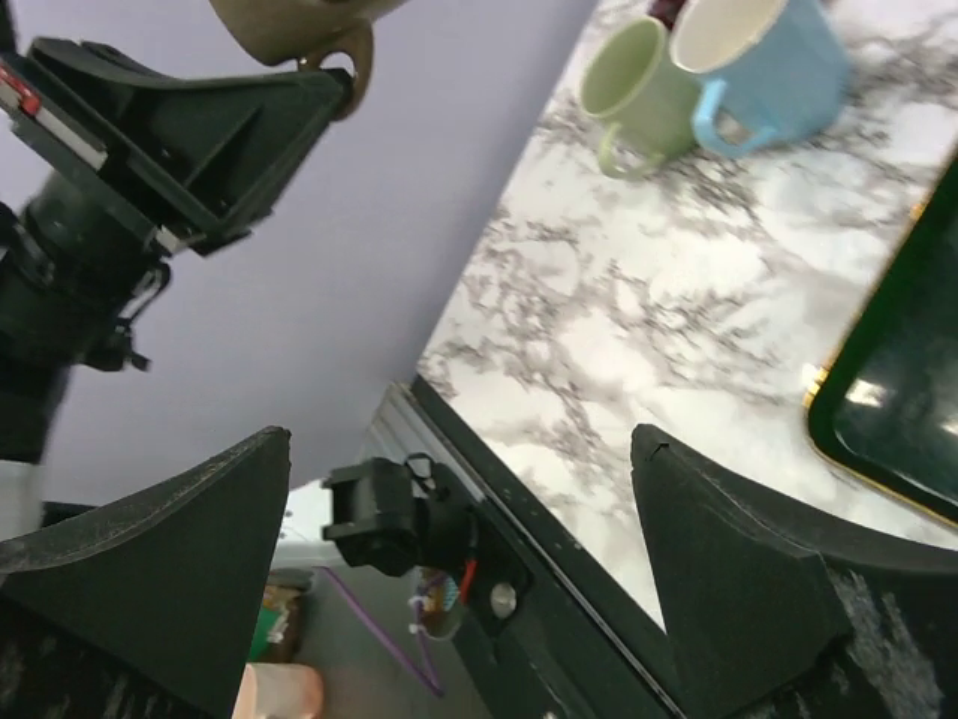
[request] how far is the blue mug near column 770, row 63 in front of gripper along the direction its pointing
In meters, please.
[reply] 0.288 meters
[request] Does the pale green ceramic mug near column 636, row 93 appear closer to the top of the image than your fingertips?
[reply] Yes
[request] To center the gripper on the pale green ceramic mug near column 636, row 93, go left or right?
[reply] Right
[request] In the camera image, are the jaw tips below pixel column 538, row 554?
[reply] No
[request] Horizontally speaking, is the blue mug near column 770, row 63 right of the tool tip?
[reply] Yes
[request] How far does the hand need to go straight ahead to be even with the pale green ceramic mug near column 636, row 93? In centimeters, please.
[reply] 37.2 centimeters
